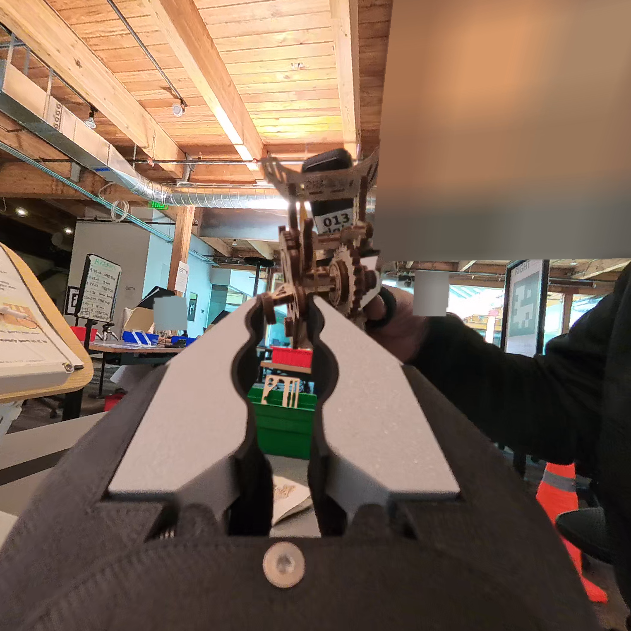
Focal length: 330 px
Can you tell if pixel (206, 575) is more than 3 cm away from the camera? yep
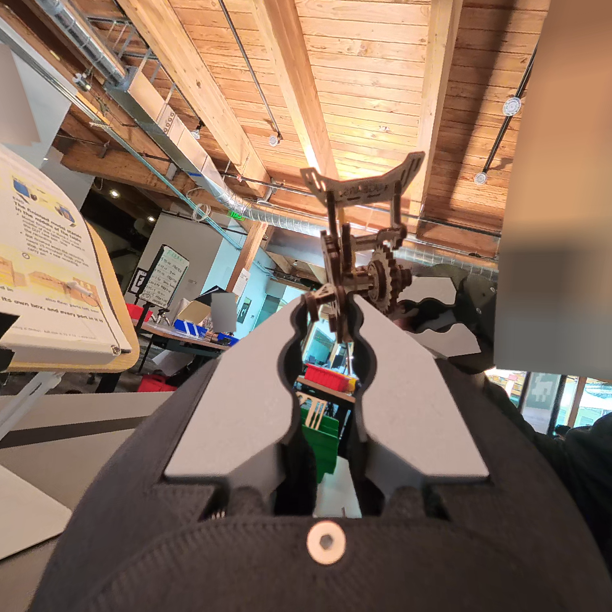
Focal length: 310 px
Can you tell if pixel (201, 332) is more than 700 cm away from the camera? nope
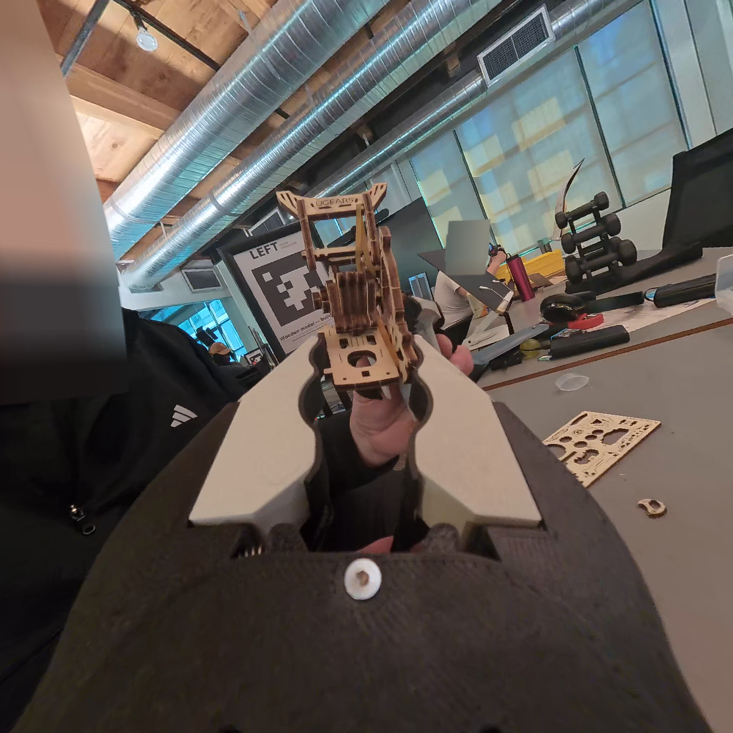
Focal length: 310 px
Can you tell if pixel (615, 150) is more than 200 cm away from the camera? yep
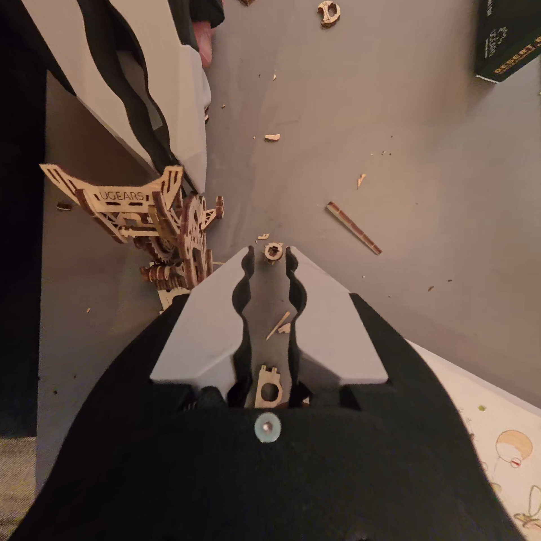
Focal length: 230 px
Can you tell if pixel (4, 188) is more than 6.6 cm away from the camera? yep
